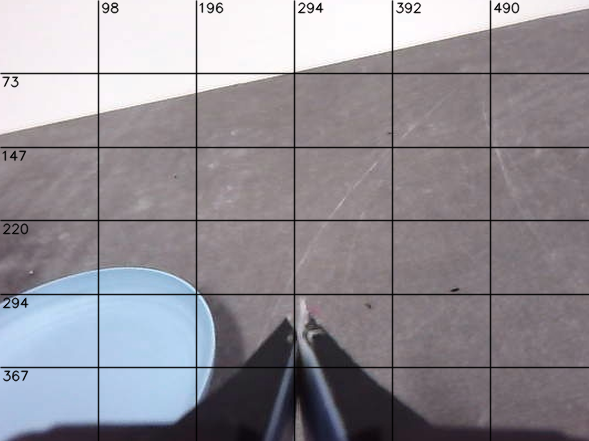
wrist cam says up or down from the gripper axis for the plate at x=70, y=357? Down.
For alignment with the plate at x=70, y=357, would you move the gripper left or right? Left.
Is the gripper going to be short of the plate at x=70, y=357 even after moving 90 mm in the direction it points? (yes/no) Yes.
